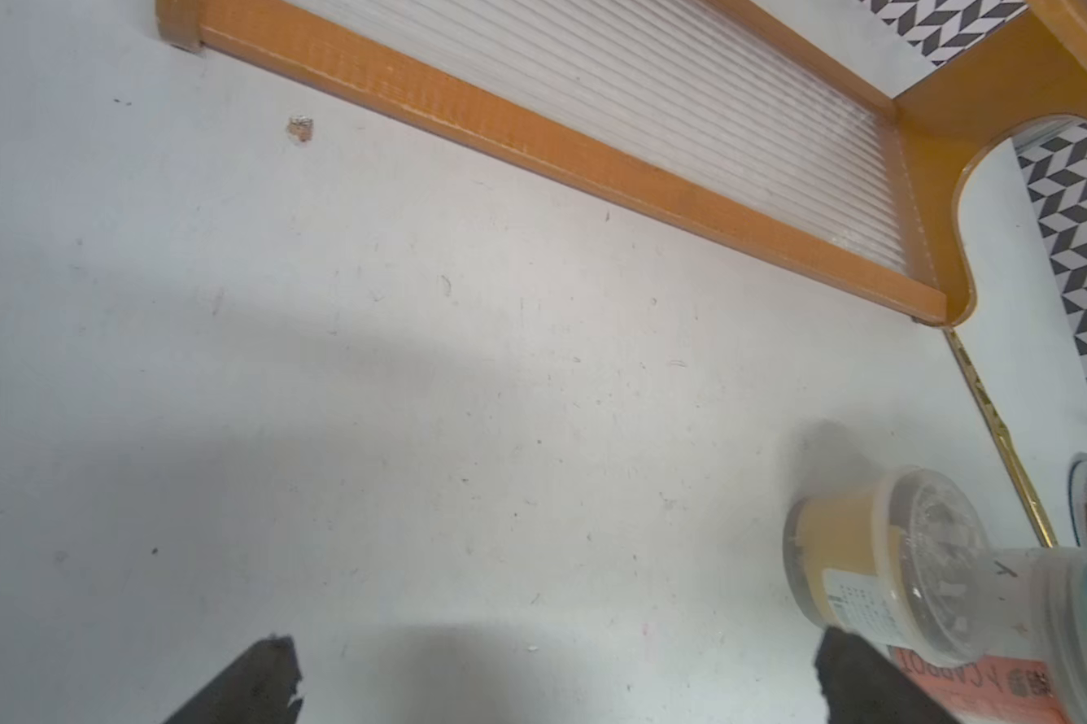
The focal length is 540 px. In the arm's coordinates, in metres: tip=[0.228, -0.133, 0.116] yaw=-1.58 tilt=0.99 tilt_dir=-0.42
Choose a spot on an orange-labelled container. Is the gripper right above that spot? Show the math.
Orange-labelled container: at (1020, 668)
Going straight down, the gripper lands at: (356, 611)
Offset right in the picture ≈ 0.288 m
Offset up in the picture ≈ -0.026 m
Picture right, in the arm's axes = (cos(yaw), sin(yaw)) = (cos(-1.58), sin(-1.58)) = (-0.009, -1.000)
Picture up, in the arm's axes = (-sin(yaw), cos(yaw)) = (1.000, -0.009)
Move = offset right × picture right + offset up × picture up = 0.288 × (-0.009, -1.000) + (-0.026) × (1.000, -0.009) = (-0.029, -0.288) m
New position = tip + move = (0.228, -0.133) + (-0.029, -0.288) = (0.199, -0.421) m
Distance to move = √((-0.029)² + (-0.288)²) = 0.289 m
Lined up (within 0.02 m)? 0.289 ≥ 0.02, so no
